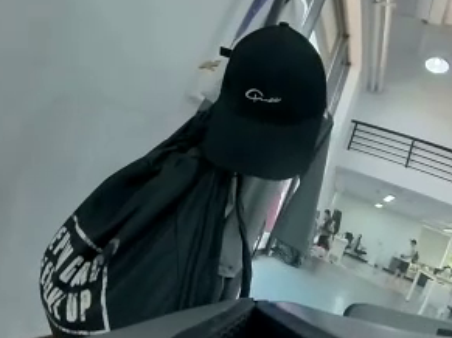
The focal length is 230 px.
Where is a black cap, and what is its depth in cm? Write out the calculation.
Location: (267, 115)
Edges: (222, 89), (323, 113)
Size in pixels = √((323 - 222)² + (113 - 89)²) = 104 px
True size ≈ 15.2 cm
Distance from the camera = focal length · true size / size in pixels = 230 · 15.2 / 104 = 33.6 cm
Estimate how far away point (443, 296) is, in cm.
488.5
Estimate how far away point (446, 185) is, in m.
4.595
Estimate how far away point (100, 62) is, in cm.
62.1
